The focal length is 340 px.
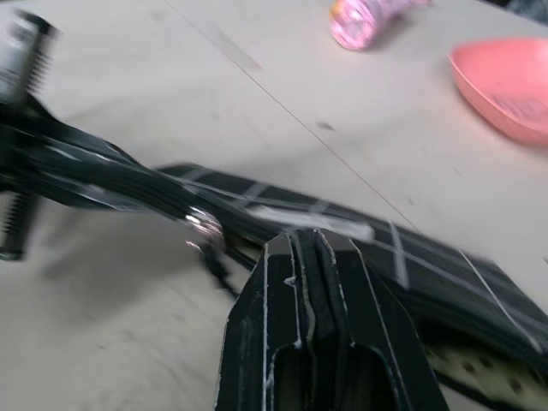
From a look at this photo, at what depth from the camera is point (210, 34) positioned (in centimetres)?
40.6

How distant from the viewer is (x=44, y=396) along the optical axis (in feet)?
0.539

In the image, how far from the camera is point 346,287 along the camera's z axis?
0.065m

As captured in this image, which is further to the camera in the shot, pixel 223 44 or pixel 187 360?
pixel 223 44

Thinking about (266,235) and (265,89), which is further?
(265,89)

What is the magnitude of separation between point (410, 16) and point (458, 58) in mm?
150

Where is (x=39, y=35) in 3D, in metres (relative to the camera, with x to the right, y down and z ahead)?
(-0.108, -0.080, 0.157)

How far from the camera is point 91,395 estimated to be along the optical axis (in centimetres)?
16.5

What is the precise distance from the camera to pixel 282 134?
28.9 cm

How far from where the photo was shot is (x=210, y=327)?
0.186 meters

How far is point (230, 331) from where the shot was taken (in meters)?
0.061

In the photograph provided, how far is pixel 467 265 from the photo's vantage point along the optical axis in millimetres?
167

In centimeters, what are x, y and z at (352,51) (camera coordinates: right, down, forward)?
(9.3, -17.3, 37.8)

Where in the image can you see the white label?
(319, 221)

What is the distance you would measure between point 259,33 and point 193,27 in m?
0.083

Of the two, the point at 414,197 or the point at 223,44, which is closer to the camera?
the point at 414,197

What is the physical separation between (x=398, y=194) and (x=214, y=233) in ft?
0.594

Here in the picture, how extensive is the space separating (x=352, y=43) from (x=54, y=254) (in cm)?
35.3
